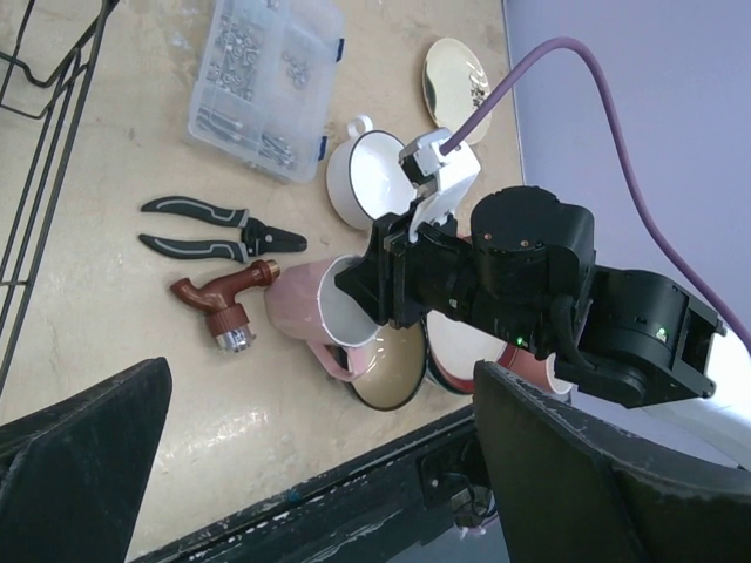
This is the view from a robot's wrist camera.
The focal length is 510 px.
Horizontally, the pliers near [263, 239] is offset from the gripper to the left.
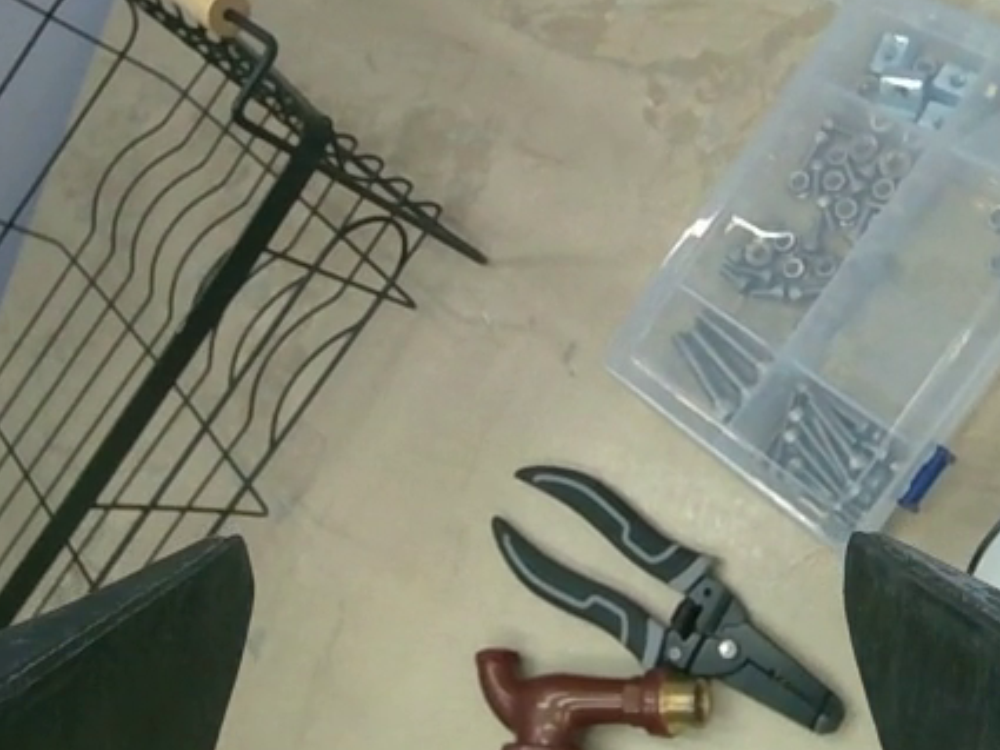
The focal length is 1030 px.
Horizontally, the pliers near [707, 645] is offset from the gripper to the right.
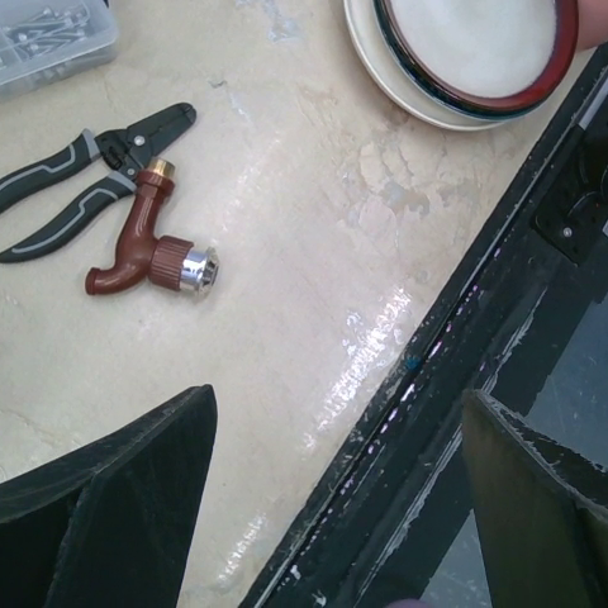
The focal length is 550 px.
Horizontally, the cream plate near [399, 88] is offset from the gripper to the right.
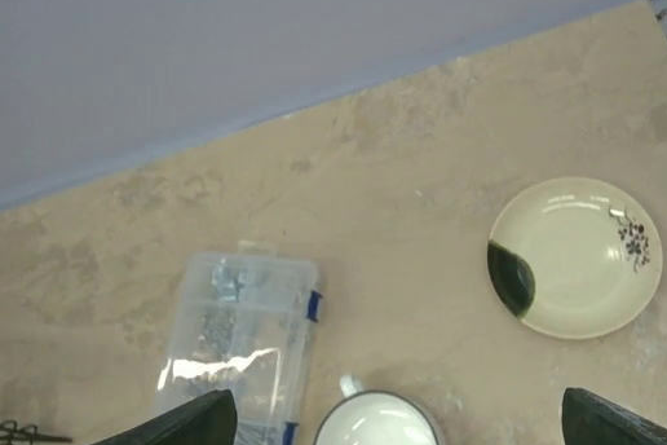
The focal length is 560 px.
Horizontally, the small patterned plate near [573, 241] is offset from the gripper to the right.
